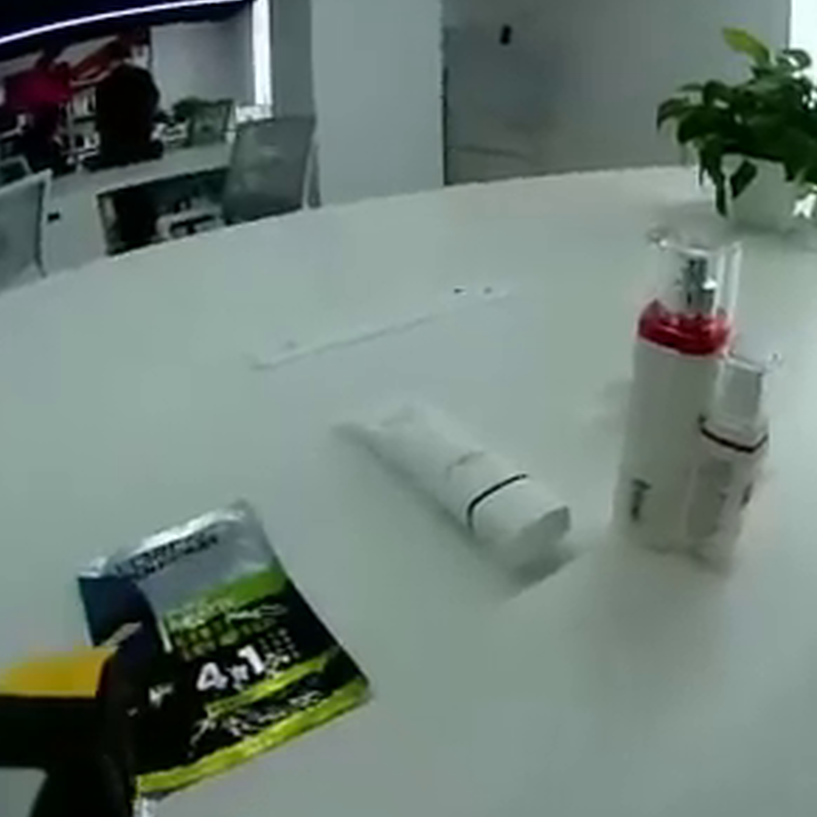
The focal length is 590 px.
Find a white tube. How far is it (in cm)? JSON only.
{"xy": [481, 489], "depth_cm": 31.1}
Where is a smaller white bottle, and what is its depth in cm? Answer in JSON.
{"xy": [736, 430], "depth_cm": 24.8}
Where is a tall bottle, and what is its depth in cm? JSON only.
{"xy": [686, 321], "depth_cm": 25.1}
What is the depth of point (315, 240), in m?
0.854
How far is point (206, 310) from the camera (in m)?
0.615
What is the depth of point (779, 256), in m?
0.799
